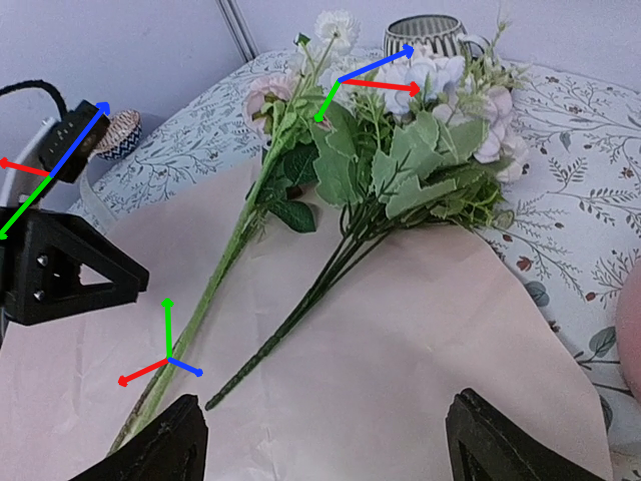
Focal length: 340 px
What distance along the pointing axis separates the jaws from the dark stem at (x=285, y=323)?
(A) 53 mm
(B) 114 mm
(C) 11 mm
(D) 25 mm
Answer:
(B)
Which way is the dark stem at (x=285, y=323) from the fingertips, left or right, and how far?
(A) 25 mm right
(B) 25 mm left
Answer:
(B)
